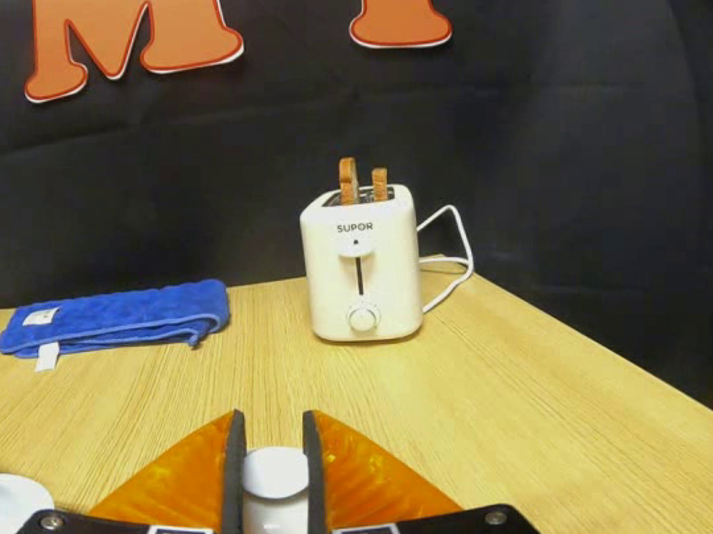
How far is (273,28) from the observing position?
1.769 feet

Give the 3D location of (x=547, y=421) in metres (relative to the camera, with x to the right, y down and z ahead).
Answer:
(0.155, 0.137, 0.292)

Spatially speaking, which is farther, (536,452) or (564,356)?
(564,356)

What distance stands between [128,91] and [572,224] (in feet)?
2.421

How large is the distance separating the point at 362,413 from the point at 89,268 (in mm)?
575

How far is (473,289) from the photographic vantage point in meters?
0.579

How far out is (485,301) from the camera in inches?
21.05

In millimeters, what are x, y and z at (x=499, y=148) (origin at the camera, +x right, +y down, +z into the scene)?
(238, -207, 635)

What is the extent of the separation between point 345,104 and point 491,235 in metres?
0.342

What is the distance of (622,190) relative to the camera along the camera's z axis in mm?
544

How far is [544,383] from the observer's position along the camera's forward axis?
0.342m

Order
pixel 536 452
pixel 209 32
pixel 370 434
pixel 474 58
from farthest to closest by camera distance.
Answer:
1. pixel 474 58
2. pixel 209 32
3. pixel 370 434
4. pixel 536 452

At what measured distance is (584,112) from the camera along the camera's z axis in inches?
21.22

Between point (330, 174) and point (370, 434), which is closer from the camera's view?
point (370, 434)

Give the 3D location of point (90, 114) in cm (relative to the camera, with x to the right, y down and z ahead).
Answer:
(-42.1, -27.9, 54.4)

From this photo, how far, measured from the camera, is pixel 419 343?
0.458m

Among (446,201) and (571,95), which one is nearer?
(571,95)

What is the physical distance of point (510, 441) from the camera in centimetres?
28.0

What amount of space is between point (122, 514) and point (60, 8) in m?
0.805

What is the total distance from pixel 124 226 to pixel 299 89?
383 mm

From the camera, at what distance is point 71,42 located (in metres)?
0.491

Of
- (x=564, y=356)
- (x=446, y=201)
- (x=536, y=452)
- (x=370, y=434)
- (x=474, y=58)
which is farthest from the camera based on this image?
(x=446, y=201)

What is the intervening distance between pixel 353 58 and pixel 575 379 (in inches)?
22.01
